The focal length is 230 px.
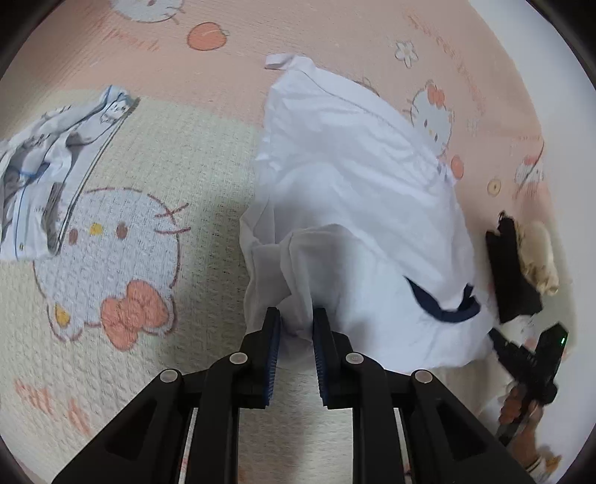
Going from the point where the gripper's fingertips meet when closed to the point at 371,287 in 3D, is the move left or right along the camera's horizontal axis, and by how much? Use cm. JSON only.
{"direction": "right", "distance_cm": 4.6}

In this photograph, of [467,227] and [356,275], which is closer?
[356,275]

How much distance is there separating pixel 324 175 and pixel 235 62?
0.733 ft

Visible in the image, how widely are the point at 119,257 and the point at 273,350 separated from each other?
0.103m

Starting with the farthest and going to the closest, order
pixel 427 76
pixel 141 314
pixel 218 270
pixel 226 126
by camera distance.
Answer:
pixel 427 76, pixel 226 126, pixel 218 270, pixel 141 314

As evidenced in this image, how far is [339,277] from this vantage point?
120mm

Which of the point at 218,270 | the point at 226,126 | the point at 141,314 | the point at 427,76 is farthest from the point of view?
the point at 427,76

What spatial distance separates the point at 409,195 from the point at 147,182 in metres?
0.289

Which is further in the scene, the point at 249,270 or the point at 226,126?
the point at 226,126

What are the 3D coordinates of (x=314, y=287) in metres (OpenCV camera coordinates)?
(0.010, 0.019, 0.117)

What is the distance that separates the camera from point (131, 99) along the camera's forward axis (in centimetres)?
13.4

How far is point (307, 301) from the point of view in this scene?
11.3 cm

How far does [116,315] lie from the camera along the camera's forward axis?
94 mm

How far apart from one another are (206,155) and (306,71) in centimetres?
20.5

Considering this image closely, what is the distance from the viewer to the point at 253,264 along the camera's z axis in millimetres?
130

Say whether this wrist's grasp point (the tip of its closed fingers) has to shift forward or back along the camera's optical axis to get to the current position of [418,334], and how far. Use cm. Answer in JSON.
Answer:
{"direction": "forward", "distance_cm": 3.1}

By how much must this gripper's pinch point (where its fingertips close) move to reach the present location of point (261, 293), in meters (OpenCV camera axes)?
(-0.018, -0.011, -0.006)

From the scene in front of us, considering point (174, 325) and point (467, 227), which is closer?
point (174, 325)

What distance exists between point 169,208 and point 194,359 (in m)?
0.094

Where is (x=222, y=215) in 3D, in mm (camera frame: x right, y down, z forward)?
(-49, -23, 147)

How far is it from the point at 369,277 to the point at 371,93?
0.987ft

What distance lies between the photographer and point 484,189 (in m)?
0.497

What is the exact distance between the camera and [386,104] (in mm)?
288

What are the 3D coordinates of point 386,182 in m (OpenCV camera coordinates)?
(0.109, -0.081, 0.253)

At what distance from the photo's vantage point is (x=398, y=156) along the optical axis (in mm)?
292

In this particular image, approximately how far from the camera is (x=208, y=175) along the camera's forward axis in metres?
0.153

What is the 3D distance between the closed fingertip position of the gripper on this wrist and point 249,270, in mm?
35
